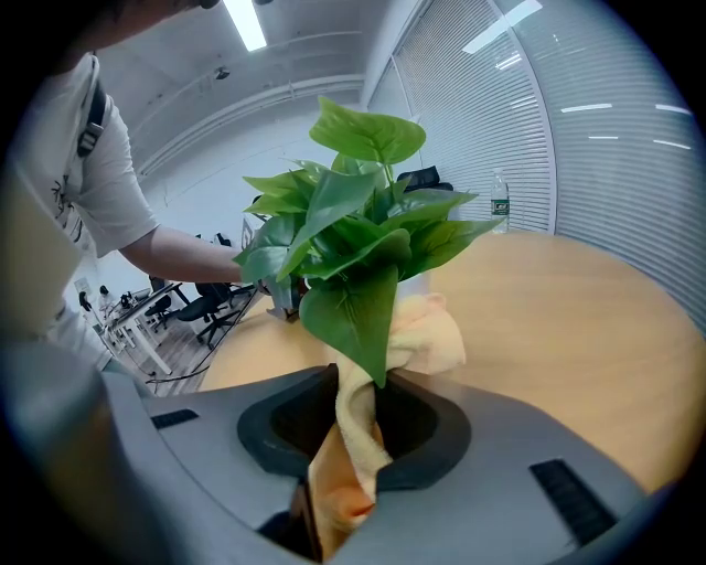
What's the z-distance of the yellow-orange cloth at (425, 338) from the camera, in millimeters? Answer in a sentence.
The yellow-orange cloth at (425, 338) sits 103 millimeters from the camera.
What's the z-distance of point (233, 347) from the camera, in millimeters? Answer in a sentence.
Point (233, 347) sits 221 millimeters from the camera.
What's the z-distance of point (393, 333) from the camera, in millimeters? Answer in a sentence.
Point (393, 333) sits 101 millimeters from the camera.
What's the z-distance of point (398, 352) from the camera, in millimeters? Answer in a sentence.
Point (398, 352) sits 99 millimeters from the camera.
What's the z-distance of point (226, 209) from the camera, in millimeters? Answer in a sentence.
Point (226, 209) sits 2255 millimeters from the camera.
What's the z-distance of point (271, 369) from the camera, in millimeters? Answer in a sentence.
Point (271, 369) sits 172 millimeters from the camera.
